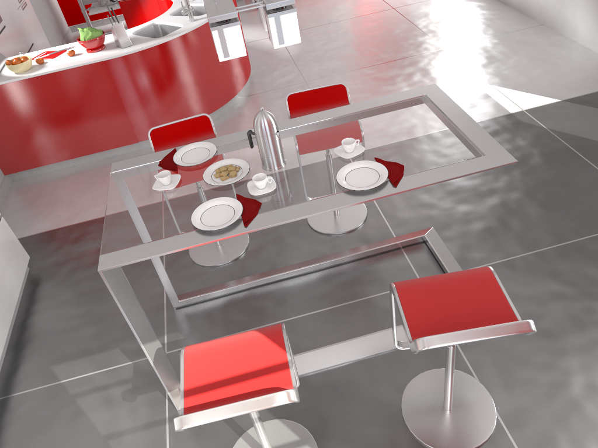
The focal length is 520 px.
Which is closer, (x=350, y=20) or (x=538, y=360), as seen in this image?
(x=538, y=360)

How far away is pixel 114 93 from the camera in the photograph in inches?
171

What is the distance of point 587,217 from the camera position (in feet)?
10.5

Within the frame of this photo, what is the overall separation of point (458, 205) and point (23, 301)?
2.94 m

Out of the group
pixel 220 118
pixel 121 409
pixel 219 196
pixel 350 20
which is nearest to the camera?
pixel 219 196

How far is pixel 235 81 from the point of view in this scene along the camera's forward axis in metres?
5.04

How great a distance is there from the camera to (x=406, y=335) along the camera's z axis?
1.85 m

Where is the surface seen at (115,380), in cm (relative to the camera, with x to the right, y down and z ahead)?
(-99, 85, 279)

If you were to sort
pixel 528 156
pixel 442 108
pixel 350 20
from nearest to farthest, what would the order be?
pixel 442 108 < pixel 528 156 < pixel 350 20

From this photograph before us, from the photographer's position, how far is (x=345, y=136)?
2425mm

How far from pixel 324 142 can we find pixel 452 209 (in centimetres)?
139

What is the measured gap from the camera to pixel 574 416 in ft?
7.42

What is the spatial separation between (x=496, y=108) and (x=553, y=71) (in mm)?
832

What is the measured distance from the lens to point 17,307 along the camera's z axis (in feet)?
11.0

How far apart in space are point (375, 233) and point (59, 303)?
6.84 ft

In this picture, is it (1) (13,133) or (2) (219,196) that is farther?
(1) (13,133)

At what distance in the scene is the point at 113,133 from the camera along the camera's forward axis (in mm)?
4554

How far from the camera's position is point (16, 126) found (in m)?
4.33

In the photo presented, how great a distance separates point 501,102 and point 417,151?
8.44 feet

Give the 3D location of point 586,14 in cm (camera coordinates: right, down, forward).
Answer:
(268, -195, 482)

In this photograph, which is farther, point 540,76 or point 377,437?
point 540,76

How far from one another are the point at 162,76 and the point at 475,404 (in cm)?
352

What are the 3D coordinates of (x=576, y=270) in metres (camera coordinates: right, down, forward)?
(1.54, 0.26, 2.88)
